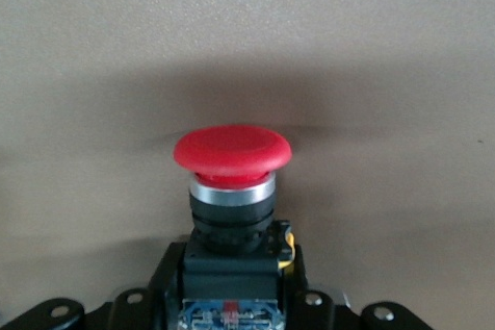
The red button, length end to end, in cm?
Approx. 3.9 cm.

